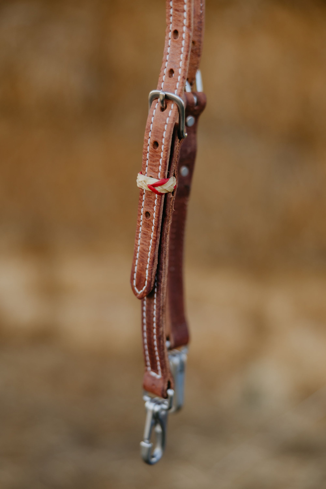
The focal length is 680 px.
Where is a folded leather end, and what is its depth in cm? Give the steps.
Position in the image: (157, 384)
Edge pixels: (143, 379), (172, 388)
Apparent size = √((172 − 143)² + (388 − 379)²) = 30 px
Physical size ≈ 2.4 cm
Distance from the camera = focal length × physical size / apparent size = 680 × 2.4 / 30 = 54.4 cm
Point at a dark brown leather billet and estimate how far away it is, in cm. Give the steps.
Position in the image: (178, 229)
Edge pixels: (172, 346), (192, 94)
Apparent size = √((192 − 172)² + (346 − 94)²) = 253 px
Physical size ≈ 21.3 cm
Distance from the camera = focal length × physical size / apparent size = 680 × 21.3 / 253 = 57.2 cm
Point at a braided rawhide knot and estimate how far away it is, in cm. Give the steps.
Position in the image: (156, 184)
Edge pixels: (137, 181), (175, 187)
Apparent size = √((175 − 137)² + (187 − 181)²) = 38 px
Physical size ≈ 2.7 cm
Distance from the camera = focal length × physical size / apparent size = 680 × 2.7 / 38 = 48.3 cm
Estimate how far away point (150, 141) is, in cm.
47.2
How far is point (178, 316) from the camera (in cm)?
60.1
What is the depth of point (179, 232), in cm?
56.9
